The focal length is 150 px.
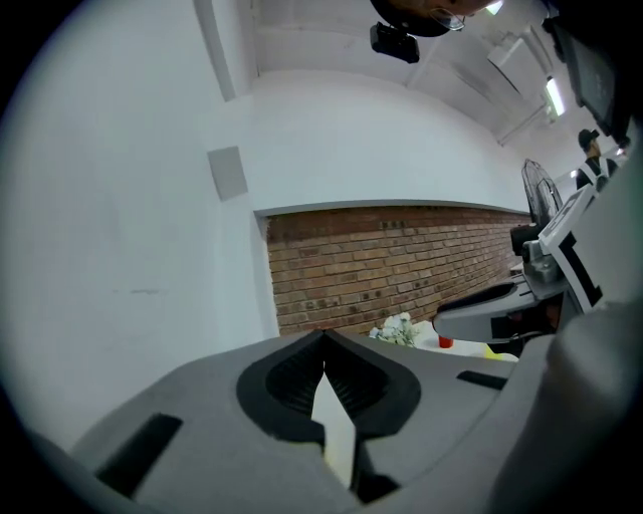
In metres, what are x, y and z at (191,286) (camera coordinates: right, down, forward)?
(-0.418, 0.096, 0.392)

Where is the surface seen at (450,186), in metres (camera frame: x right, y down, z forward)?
(0.948, -0.523, 0.864)

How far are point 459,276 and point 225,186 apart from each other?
1626mm

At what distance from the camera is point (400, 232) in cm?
93.1

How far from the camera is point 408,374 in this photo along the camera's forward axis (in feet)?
0.163

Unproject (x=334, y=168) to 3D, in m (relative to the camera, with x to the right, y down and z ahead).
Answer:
(0.065, -0.487, 0.762)

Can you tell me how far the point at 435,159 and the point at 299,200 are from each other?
1080 mm

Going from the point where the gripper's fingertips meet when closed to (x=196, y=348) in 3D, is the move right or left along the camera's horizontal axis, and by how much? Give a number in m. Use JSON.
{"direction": "left", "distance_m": 0.392}

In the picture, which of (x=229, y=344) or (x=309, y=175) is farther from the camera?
(x=309, y=175)

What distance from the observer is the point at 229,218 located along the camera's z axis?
62.8cm

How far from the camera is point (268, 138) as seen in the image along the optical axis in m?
0.741

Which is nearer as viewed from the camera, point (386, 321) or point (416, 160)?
point (386, 321)

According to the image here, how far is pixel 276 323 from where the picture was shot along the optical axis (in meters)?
0.760

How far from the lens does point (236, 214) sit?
2.081ft

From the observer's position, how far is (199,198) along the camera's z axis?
472mm

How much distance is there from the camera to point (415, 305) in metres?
0.861

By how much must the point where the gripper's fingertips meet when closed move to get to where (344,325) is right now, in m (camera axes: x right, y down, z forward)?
(0.114, 0.334, 0.690)

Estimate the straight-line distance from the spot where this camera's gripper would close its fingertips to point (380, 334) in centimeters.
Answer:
51.6

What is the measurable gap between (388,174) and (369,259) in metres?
0.530

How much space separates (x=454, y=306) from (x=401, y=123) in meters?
1.411

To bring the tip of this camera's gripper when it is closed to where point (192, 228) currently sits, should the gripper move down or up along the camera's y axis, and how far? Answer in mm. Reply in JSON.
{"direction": "up", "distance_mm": 152}

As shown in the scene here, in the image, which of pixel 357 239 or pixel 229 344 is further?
pixel 357 239

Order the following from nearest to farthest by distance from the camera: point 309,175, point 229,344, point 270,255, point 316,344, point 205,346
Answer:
point 316,344 → point 205,346 → point 229,344 → point 309,175 → point 270,255

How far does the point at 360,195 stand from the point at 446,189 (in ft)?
2.327

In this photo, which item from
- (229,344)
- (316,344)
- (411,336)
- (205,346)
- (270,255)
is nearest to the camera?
(316,344)

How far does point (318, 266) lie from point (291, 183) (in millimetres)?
470

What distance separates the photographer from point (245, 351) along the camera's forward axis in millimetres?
72
